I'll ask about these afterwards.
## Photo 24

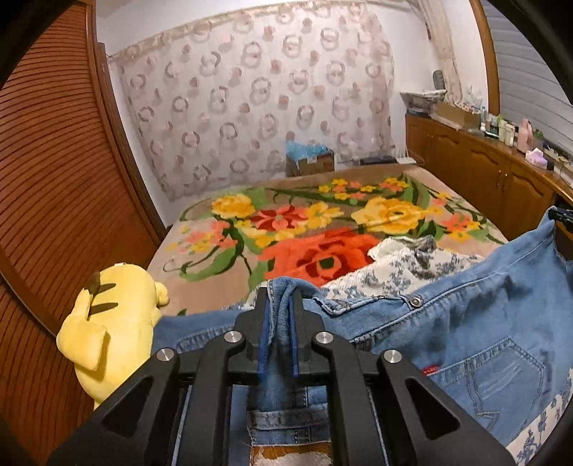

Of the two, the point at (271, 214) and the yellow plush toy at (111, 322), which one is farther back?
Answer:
The point at (271, 214)
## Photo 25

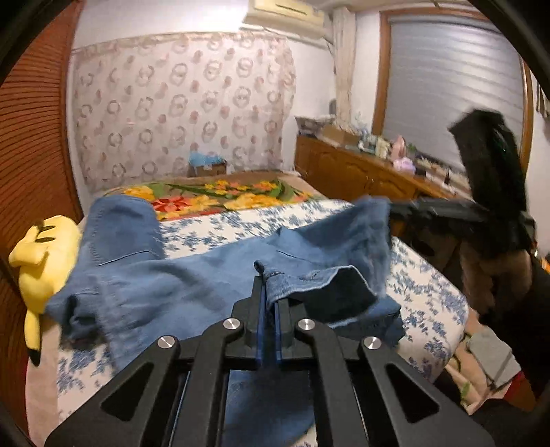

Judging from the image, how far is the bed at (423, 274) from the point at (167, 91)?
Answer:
Around 84.1 inches
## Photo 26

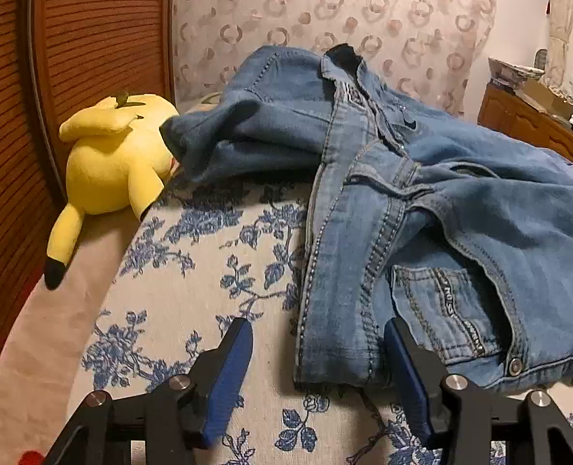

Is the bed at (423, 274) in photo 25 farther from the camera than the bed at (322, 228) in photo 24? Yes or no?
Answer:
No
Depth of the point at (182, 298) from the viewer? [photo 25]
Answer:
Around 7.8 inches
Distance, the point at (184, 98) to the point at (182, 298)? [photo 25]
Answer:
Around 78.4 inches
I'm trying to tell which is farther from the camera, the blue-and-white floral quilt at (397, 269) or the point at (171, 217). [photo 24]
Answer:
The point at (171, 217)
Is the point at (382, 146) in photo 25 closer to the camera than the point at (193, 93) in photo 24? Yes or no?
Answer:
No
